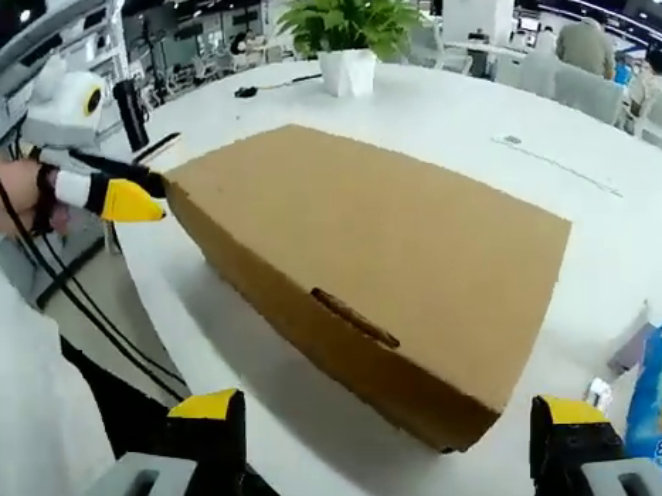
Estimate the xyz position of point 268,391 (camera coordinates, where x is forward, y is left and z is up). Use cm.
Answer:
(18.7, 4.6, -9.8)

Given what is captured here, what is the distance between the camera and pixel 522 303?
10.4 cm

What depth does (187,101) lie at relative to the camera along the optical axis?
30.81 inches

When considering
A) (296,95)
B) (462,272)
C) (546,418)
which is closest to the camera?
(546,418)

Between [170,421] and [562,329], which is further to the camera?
[562,329]

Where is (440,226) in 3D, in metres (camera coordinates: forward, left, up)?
(0.152, -0.058, 0.012)

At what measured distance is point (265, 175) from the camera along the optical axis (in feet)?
0.651

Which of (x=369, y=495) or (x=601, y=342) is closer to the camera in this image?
(x=369, y=495)

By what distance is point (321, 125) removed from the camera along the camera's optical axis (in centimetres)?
47.0

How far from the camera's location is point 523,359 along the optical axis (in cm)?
8.6

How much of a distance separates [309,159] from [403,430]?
19.3 centimetres

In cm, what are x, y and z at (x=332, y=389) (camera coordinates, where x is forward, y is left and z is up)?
(18.4, 0.1, -9.3)

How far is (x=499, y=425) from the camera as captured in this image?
0.145 m

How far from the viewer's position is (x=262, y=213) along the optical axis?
6.49 inches

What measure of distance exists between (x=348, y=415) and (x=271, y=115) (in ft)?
1.745

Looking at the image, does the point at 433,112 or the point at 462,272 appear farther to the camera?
the point at 433,112

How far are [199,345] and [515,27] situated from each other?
5.794m

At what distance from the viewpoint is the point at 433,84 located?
0.634 meters

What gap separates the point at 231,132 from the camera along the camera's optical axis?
19.78 inches

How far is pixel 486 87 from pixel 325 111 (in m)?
0.468

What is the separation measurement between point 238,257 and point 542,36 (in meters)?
5.638

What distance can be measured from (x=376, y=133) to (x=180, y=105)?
0.688 m

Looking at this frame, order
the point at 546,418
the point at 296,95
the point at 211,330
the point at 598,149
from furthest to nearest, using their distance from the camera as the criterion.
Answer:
1. the point at 296,95
2. the point at 598,149
3. the point at 211,330
4. the point at 546,418
